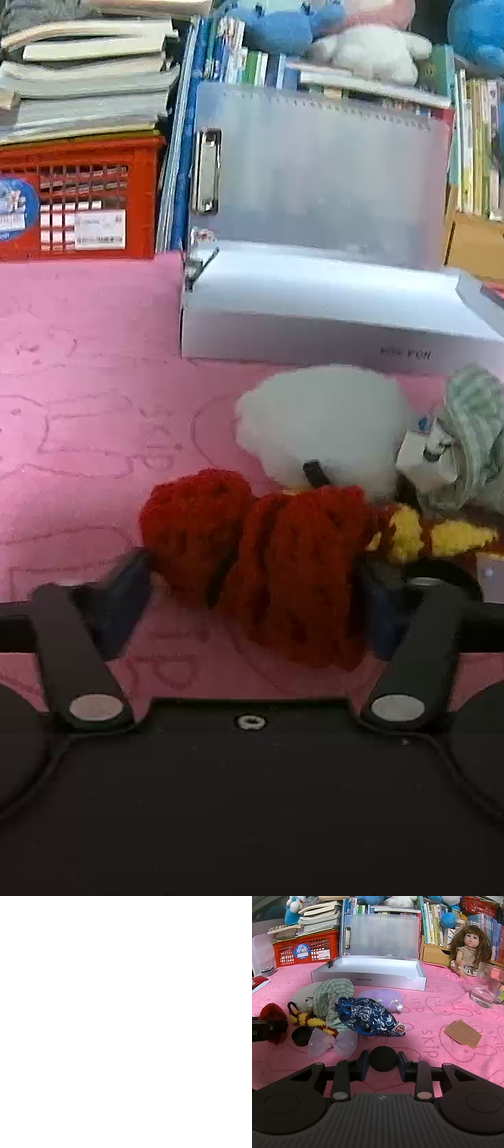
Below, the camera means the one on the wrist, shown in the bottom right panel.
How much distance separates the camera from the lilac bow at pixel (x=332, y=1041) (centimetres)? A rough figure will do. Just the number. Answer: 17
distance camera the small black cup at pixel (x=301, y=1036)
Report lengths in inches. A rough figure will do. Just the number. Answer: 8
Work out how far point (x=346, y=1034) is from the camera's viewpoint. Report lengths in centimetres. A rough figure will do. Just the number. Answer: 18
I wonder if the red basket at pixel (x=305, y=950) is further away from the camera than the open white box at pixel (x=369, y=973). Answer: yes
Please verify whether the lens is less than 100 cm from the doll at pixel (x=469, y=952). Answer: yes
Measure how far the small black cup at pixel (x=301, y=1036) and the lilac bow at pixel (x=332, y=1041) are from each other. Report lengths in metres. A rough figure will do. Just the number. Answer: 0.06
